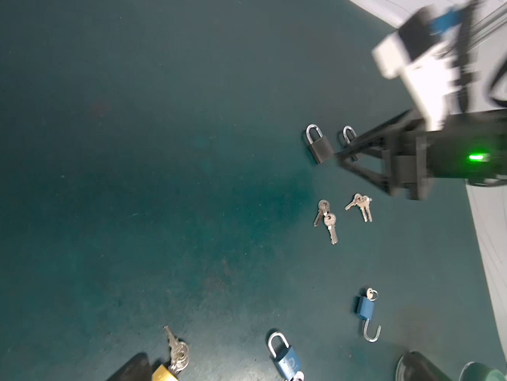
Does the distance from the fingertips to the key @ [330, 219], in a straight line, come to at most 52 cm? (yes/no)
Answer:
Yes.
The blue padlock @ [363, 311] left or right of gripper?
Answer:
Right.
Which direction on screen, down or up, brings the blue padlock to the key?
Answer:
Up.
